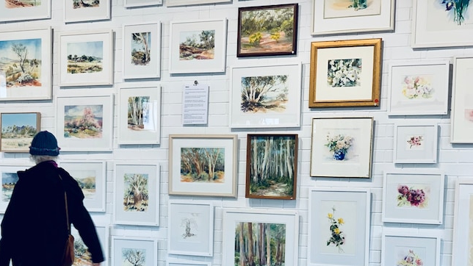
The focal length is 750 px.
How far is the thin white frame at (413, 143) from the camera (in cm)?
532.0
